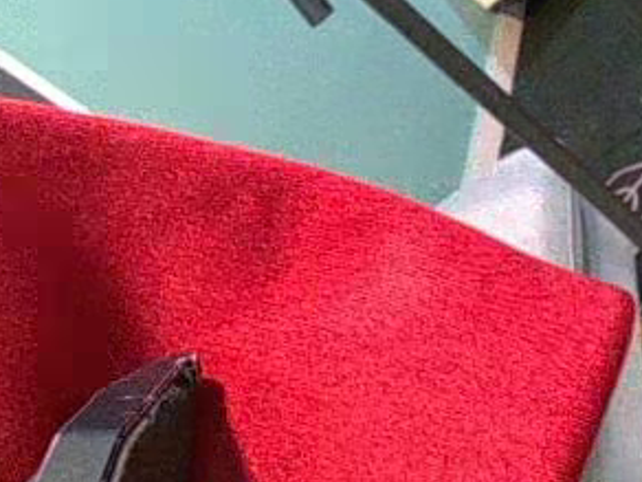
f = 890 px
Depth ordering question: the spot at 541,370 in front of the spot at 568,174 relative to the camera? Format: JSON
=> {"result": true}
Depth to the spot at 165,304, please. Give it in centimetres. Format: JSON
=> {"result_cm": 12.0}
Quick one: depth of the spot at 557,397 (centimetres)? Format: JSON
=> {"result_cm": 10.4}
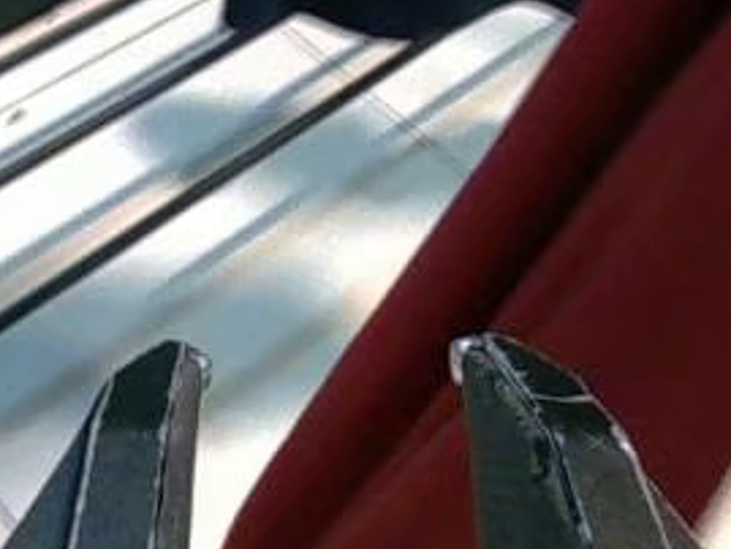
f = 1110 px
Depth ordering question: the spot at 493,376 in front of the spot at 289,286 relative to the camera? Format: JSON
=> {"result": true}
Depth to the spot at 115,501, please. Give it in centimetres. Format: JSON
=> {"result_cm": 7.9}
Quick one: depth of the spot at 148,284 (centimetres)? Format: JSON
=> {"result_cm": 94.4}
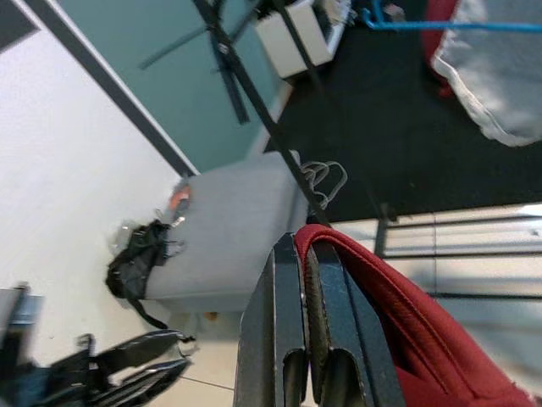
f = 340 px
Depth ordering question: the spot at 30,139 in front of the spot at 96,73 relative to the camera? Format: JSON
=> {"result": true}
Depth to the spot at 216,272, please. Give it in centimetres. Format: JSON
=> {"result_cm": 87.2}
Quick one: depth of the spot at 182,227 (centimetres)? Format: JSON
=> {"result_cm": 107.0}
